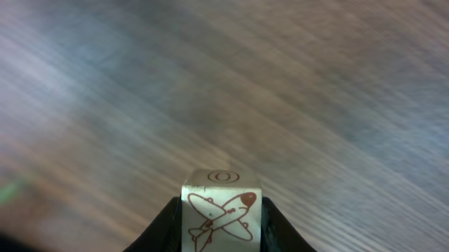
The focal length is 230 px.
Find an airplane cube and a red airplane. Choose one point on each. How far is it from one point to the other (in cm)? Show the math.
Airplane cube: pixel (222, 192), depth ≈ 8.2 cm
Red airplane: pixel (223, 216), depth ≈ 8.3 cm
Gap across the image ≈ 0.9 cm
Depth gap = 8.3 - 8.2 = 0.1 cm
Straight-line distance = sqrt(gap across the image^2 + depth gap^2) = sqrt(0.9^2 + 0.1^2) = 0.9 cm
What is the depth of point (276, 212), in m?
0.08
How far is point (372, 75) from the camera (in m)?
0.11
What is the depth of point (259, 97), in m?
0.12
